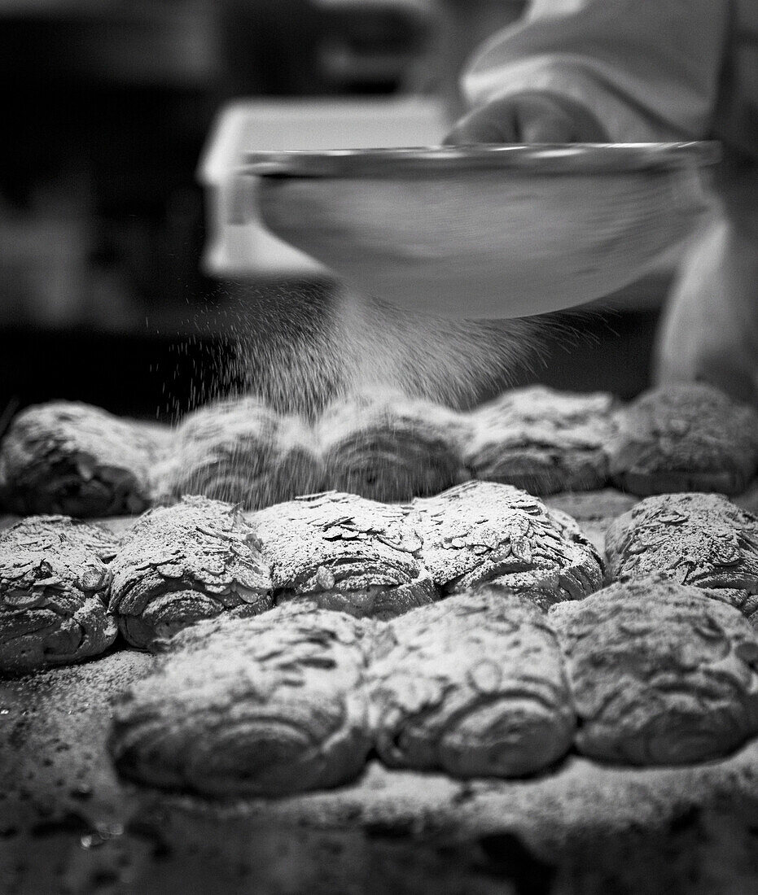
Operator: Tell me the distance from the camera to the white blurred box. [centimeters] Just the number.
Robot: 91.0
